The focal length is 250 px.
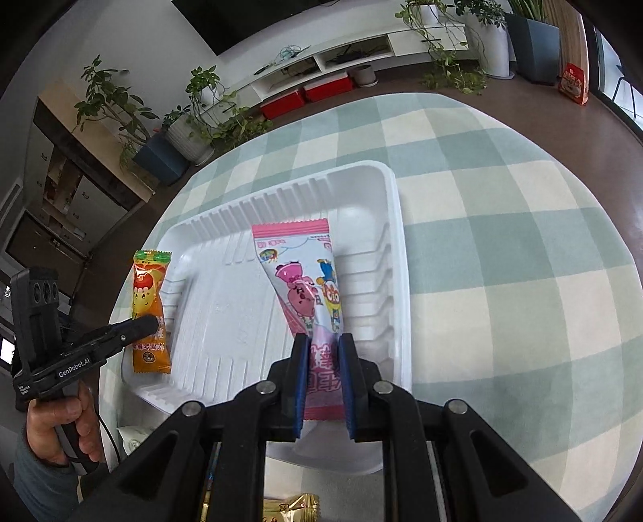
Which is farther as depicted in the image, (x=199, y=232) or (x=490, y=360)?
(x=199, y=232)

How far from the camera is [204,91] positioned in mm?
1313

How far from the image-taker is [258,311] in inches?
7.22

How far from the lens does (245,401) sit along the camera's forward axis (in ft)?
0.217

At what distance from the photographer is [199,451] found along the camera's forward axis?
0.048 metres

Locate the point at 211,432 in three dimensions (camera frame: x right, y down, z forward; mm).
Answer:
(-33, 46, 57)

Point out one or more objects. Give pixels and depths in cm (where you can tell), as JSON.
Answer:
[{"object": "gold wrapper", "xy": [292, 508]}, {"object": "pink cartoon snack packet", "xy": [306, 286], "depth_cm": 11.0}, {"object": "white ribbed tray", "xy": [225, 304], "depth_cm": 20.2}]

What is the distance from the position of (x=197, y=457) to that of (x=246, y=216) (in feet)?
0.702

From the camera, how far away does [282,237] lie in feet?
0.414

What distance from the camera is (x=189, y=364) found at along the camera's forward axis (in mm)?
189

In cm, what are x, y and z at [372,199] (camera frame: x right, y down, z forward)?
(3.7, -5.9, 17.5)

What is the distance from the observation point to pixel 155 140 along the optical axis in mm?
1560

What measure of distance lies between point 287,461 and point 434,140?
27.0cm

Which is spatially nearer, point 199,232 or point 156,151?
point 199,232

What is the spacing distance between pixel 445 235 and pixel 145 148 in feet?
8.061

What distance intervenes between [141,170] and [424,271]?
9.894 feet

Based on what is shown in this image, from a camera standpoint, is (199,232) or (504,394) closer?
(504,394)

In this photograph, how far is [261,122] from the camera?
1564 millimetres
